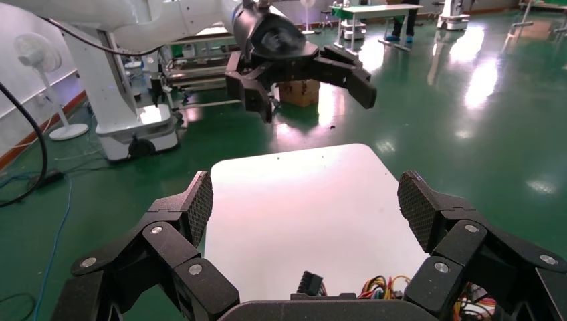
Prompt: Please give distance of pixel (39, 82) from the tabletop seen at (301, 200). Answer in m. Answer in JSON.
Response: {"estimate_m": 4.67}

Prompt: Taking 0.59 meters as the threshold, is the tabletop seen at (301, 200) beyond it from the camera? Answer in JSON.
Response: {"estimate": true}

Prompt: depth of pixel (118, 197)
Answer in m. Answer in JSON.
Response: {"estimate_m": 2.45}

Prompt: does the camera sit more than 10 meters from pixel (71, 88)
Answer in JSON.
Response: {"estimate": false}

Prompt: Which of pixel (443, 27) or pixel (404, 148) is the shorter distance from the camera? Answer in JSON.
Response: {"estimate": "pixel (404, 148)"}

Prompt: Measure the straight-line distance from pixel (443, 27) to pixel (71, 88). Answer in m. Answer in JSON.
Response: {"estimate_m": 7.57}

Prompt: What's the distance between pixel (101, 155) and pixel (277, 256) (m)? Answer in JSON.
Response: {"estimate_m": 3.08}

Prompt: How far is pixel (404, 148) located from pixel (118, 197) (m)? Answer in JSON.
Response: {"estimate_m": 2.48}

